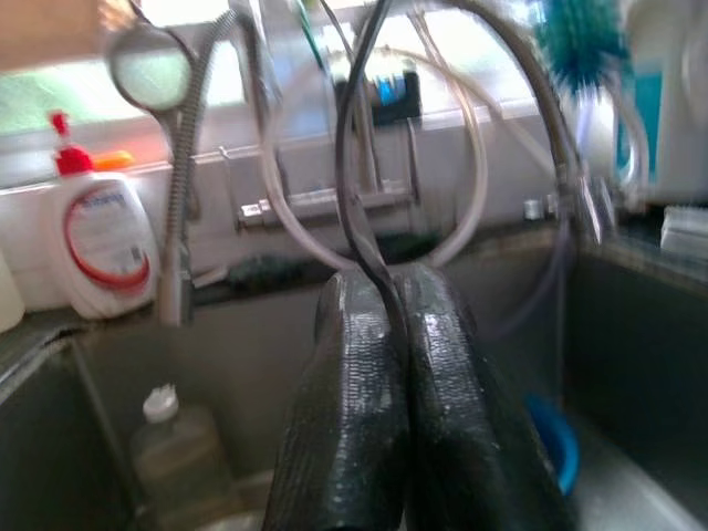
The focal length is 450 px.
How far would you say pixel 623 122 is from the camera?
347 millimetres

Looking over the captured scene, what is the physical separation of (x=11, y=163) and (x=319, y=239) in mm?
363

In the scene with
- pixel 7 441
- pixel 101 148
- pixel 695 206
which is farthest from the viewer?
pixel 101 148

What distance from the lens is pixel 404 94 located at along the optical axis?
0.468 metres

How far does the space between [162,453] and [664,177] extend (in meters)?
0.513

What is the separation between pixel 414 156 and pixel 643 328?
265mm

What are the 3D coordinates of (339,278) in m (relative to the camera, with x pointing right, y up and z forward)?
(-0.003, -0.003, 0.084)

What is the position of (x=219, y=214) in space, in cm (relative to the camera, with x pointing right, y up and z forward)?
(-13.9, 4.9, 44.9)

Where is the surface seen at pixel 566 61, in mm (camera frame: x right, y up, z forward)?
(148, 141, 309)

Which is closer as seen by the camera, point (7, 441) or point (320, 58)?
point (7, 441)

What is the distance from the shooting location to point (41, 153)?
49.4 centimetres

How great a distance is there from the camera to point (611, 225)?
0.309 metres

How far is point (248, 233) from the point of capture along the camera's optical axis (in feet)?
1.434

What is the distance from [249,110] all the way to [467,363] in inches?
16.53

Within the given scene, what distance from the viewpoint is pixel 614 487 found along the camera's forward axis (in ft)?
1.352

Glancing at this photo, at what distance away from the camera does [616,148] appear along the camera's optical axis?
18.19 inches

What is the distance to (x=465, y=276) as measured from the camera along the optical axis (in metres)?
0.464

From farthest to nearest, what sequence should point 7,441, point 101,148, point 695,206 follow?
1. point 101,148
2. point 695,206
3. point 7,441

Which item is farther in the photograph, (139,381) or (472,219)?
(472,219)

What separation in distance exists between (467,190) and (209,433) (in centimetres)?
35.9

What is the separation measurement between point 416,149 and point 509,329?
221 millimetres

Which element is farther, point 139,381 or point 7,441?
point 139,381

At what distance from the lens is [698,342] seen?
0.328 m
